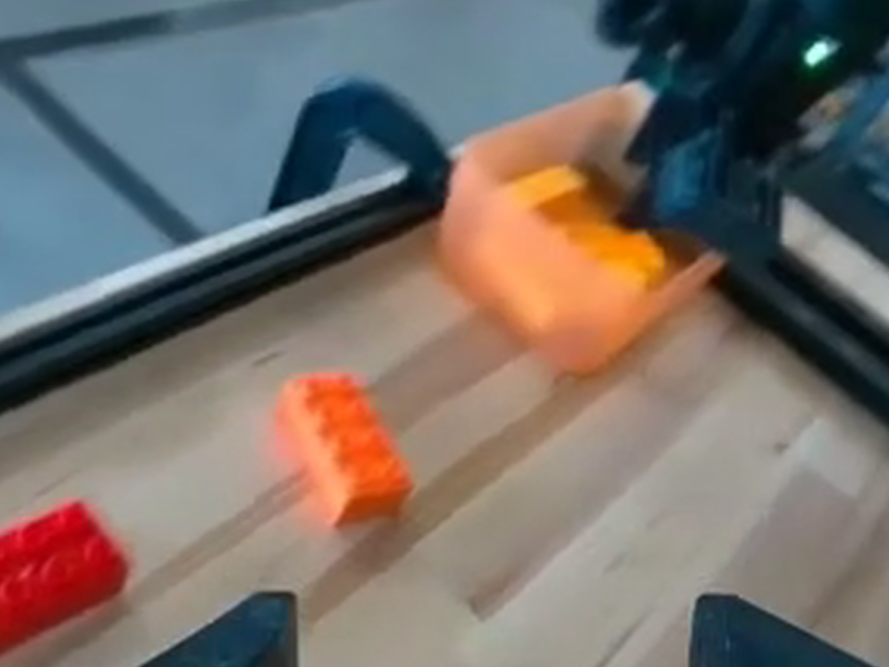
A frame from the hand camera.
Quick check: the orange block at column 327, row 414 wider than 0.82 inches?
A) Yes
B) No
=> A)
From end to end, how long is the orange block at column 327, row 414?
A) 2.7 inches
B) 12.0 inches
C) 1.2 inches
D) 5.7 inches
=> A)
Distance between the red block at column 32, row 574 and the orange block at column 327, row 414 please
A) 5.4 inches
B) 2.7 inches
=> A)
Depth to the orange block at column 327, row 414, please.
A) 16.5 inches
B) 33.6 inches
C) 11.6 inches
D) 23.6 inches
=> A)
